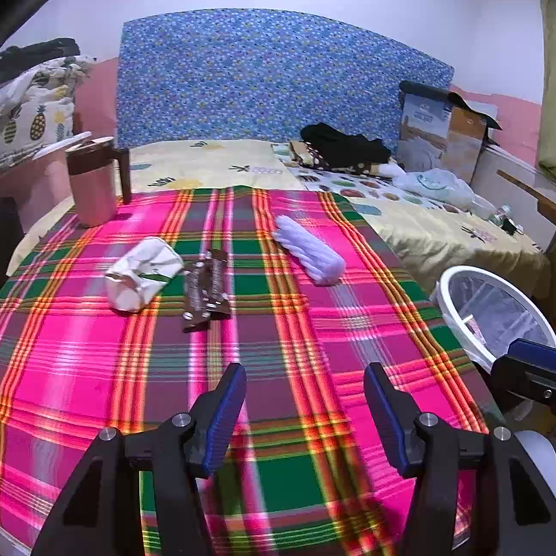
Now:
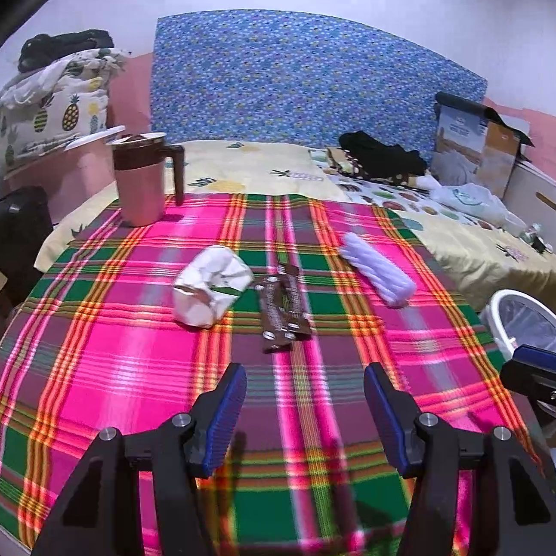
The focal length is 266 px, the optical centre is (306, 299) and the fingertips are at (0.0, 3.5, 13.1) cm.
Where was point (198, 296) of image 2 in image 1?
[125, 283]
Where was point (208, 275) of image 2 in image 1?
[136, 263]
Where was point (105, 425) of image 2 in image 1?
[47, 401]
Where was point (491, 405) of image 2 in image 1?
[433, 384]
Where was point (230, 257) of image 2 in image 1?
[162, 247]
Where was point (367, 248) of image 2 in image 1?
[299, 229]
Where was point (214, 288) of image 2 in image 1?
[143, 276]
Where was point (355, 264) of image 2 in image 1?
[286, 246]
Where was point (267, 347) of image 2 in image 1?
[185, 326]
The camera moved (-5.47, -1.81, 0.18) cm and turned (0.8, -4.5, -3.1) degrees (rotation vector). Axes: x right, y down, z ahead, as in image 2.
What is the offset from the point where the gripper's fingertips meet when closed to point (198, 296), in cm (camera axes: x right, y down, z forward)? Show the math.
Match in image 1: (125, 283)
Lens distortion: too large to triangulate
Depth ~ 20.7 cm
Right of the camera ~ -9.0 cm
Down from the camera ~ -0.2 cm
Offset = (right, down, depth) - fingertips = (-9.0, -0.2, 20.7) - (0.0, 3.5, 13.1) = (-9.0, -3.7, 7.6) cm
Would the fingertips close on that exact spot? no
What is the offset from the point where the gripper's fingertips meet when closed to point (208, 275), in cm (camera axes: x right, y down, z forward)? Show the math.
Match in image 1: (136, 263)
Lens distortion: too large to triangulate
Depth ~ 22.2 cm
Right of the camera ~ -8.6 cm
Down from the camera ~ -2.1 cm
Offset = (right, down, depth) - fingertips = (-8.6, -2.1, 22.2) - (0.0, 3.5, 13.1) = (-8.6, -5.6, 9.1) cm
Would the fingertips close on that exact spot? no
